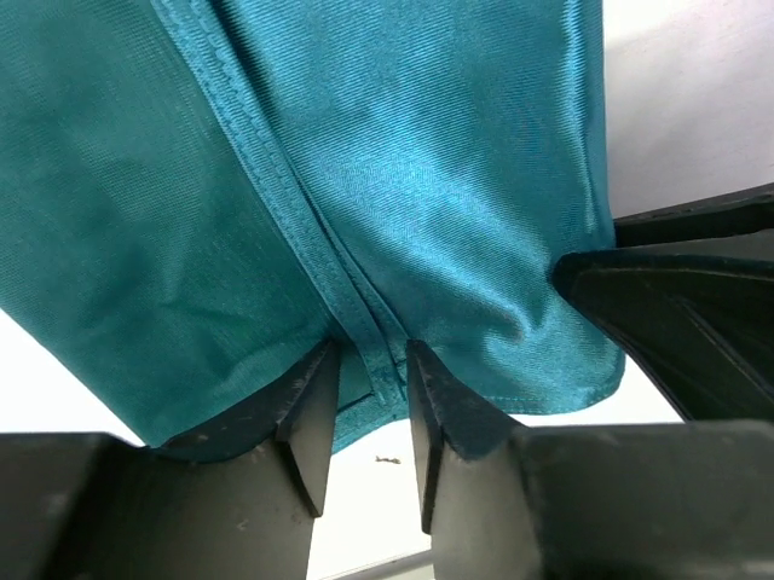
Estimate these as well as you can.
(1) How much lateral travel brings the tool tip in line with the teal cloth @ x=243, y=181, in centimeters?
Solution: 2.9 cm left
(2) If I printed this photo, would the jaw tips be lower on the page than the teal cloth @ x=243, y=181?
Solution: yes
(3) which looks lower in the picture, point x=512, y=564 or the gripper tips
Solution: point x=512, y=564
